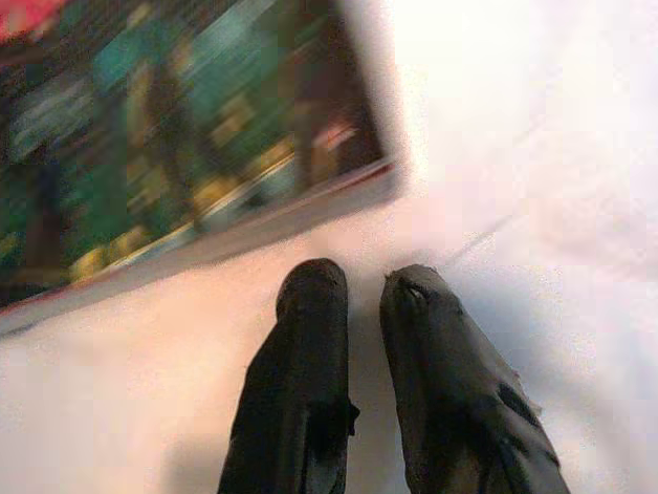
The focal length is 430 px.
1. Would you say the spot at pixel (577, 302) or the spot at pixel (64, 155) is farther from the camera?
spot at pixel (64, 155)
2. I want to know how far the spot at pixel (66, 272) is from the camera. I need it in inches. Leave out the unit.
4.8
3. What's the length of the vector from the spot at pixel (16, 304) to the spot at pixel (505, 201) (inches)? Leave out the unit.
5.4
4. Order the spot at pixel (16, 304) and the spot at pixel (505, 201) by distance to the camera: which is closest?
spot at pixel (505, 201)
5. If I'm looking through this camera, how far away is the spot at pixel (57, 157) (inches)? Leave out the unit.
5.3
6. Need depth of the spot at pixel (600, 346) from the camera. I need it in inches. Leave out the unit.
3.7
